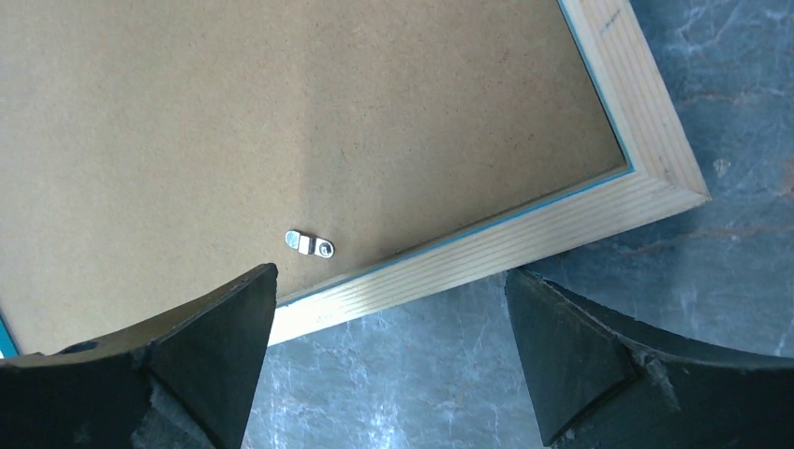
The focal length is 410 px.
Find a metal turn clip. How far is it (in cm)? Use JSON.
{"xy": [310, 244], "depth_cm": 17.7}
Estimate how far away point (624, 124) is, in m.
0.117
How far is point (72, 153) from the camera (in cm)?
23.1
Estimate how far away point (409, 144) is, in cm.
15.4
